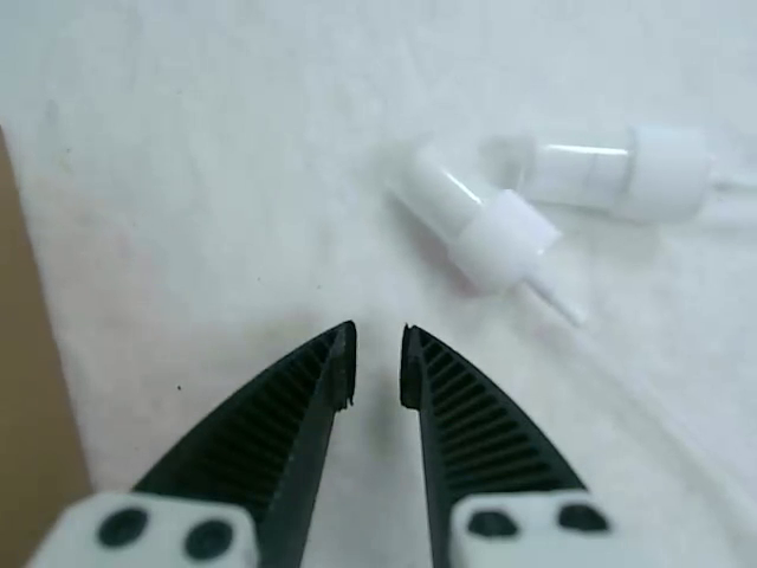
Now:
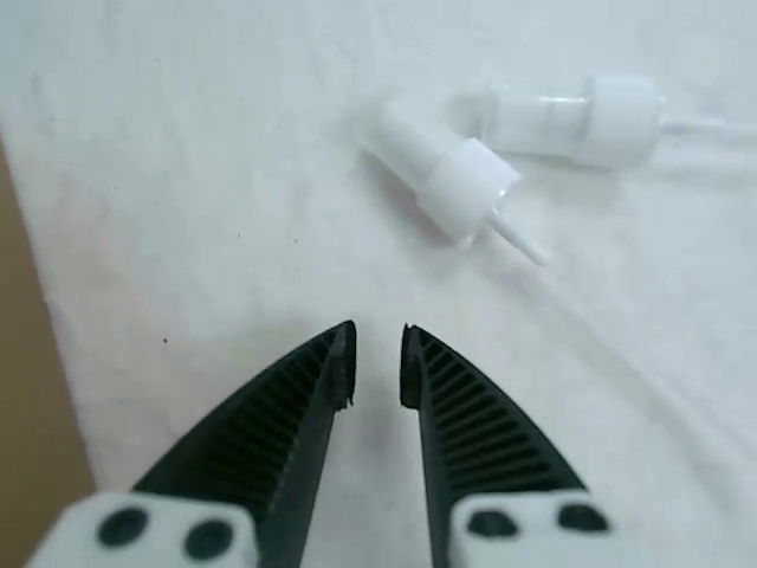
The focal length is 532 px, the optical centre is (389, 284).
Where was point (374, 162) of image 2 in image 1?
[402, 208]
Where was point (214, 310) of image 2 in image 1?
[234, 356]
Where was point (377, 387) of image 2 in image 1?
[401, 444]
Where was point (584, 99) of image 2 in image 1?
[628, 152]
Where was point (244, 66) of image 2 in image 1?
[270, 101]
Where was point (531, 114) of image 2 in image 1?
[571, 166]
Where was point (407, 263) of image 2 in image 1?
[435, 314]
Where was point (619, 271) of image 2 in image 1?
[658, 331]
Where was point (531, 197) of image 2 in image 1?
[567, 248]
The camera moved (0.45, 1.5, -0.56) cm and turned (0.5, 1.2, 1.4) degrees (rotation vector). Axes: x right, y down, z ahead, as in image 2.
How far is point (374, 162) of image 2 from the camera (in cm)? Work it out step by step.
Match in image 1: (402, 208)
Lens distortion: small
Without the rotation = (402, 208) rotated by (-0.5, -1.2, -1.4) degrees = (389, 213)
Shift in y = 213 - 162 = 51 px
Pixels from centre = 213 - 284 = -71 px
Depth = (focal length * move down - pixels from centre * move ahead) / shift = (532 * 1.5 - (-71) * (-0.56)) / 51 = (798 - 39.76) / 51 = 758.24 / 51 = 14.9 cm
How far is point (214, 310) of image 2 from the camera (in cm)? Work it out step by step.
Match in image 1: (234, 356)
Lens distortion: small
Without the rotation = (234, 356) rotated by (-0.5, -1.2, -1.4) degrees = (224, 365)
Shift in y = 365 - 310 = 55 px
Pixels from centre = 365 - 284 = 81 px
Depth = (focal length * move down - pixels from centre * move ahead) / shift = (532 * 1.5 - 81 * (-0.56)) / 55 = (798 - (-45.36)) / 55 = 843.36 / 55 = 15.3 cm
